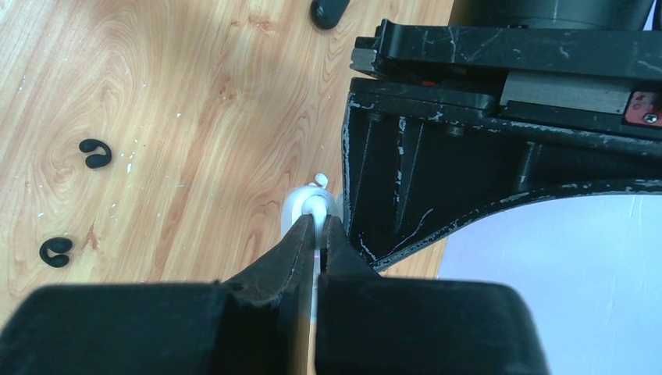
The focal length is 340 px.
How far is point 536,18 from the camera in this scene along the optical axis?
9.0 cm

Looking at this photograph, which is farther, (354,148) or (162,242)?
(162,242)

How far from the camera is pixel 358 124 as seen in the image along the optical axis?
12.6 cm

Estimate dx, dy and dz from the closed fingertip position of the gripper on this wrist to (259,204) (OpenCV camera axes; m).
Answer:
(-0.075, 0.004, 0.248)

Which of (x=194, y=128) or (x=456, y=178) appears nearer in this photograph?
(x=456, y=178)

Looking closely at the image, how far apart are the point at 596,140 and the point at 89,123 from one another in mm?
362

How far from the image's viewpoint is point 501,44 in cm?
8.8

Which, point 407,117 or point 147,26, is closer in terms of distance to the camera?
point 407,117

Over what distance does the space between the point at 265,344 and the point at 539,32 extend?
0.095 metres

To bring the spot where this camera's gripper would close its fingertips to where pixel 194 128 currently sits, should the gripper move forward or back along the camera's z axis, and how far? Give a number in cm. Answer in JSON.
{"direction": "forward", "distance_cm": 20.2}

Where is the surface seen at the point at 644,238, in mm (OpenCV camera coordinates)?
(367, 61, 384)

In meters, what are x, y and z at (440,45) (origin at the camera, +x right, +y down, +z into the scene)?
(0.033, -0.041, 0.097)

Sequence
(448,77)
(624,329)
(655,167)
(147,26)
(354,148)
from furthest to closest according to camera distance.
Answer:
(624,329), (147,26), (354,148), (448,77), (655,167)

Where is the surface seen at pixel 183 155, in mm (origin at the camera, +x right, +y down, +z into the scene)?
(-150, -32, 348)

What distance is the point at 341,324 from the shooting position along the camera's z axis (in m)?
0.033

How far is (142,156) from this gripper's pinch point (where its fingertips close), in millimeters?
255

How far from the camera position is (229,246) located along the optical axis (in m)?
0.383

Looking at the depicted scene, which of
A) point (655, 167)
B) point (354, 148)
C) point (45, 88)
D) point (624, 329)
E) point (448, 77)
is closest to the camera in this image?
point (655, 167)

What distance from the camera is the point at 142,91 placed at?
12.69 inches

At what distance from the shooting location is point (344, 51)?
439 millimetres

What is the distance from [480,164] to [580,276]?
1.413 feet

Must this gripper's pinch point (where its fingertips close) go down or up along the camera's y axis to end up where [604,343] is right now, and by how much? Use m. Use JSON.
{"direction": "down", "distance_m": 0.164}

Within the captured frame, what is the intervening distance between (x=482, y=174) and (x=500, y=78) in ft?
0.098

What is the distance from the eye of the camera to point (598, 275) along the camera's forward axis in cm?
40.7

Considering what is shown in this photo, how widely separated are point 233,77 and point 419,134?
11.82 inches

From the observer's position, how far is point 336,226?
0.127 m

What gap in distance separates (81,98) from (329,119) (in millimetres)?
264
